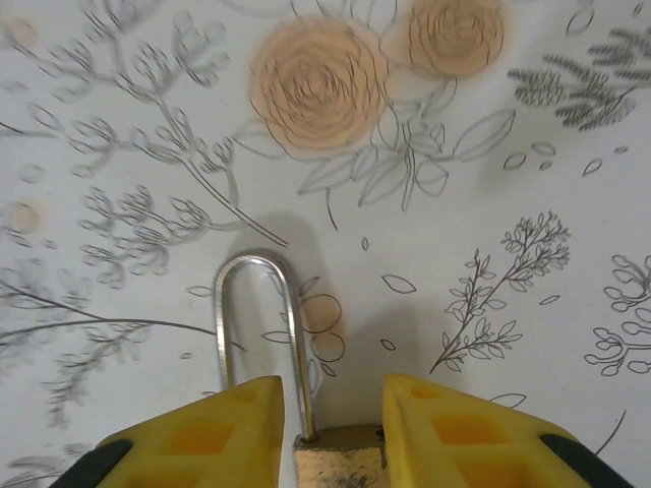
**Question:** How should the TCP move vertically in its camera image, up or down, to point straight at the padlock at (336, 456)?
A: up
B: down
**Answer:** B

**Question:** What lateral offset separates the padlock at (336, 456) from the gripper's fingertips?
**Answer:** Right by 1 millimetre

**Question:** Estimate depth: the padlock at (336, 456).
A: 204 millimetres
B: 111 millimetres
**Answer:** B

